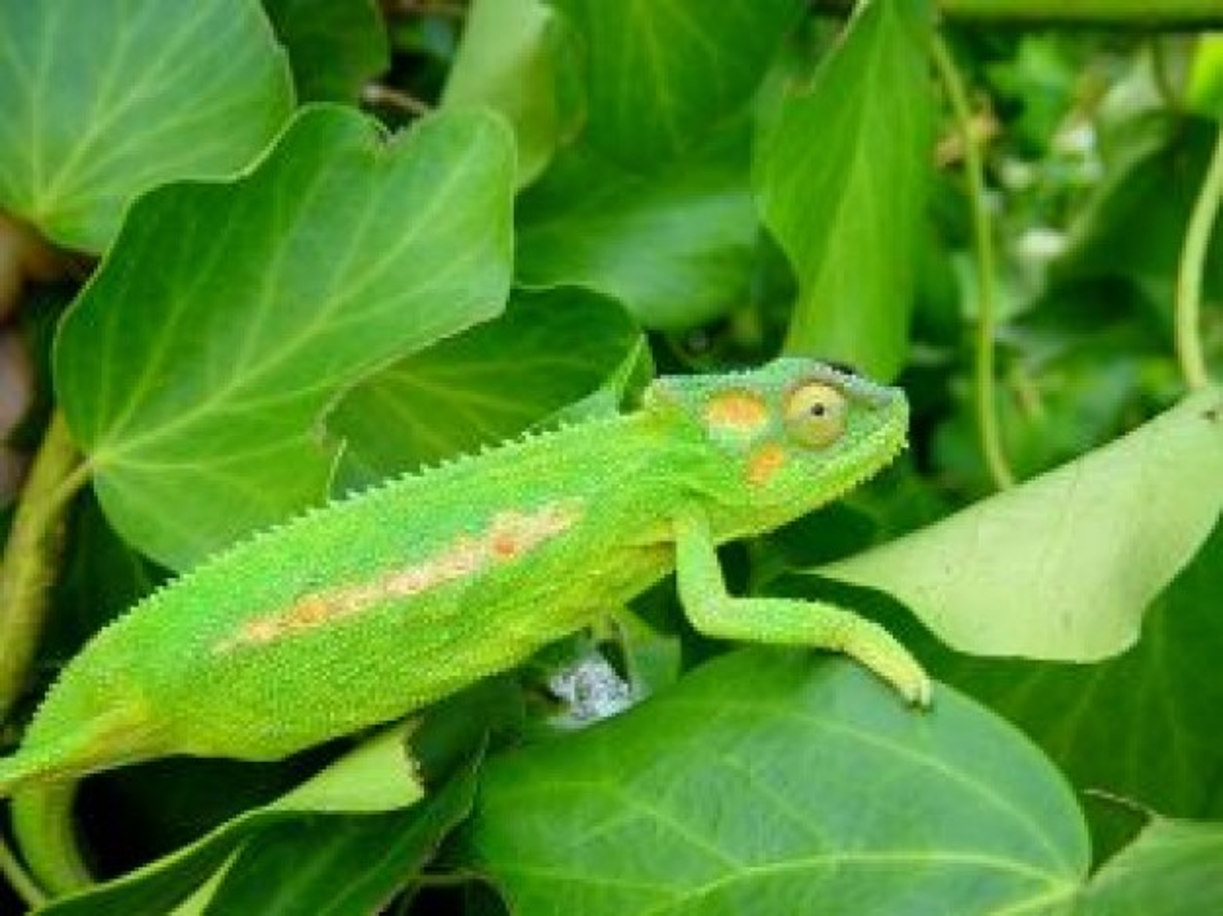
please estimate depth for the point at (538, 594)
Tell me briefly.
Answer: 258 millimeters, roughly.
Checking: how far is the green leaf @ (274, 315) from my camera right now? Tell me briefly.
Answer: The camera is 262 millimeters from the green leaf @ (274, 315).
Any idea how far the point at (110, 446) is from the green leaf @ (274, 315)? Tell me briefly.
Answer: That's roughly 16 millimeters.
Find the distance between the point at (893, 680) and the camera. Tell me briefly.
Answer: Maybe 239 millimeters.
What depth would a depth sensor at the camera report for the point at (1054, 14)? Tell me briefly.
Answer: Estimated at 298 millimeters.
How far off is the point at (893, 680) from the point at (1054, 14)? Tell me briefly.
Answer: Approximately 82 millimeters.
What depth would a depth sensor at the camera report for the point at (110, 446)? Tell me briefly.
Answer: That's 264 millimeters.
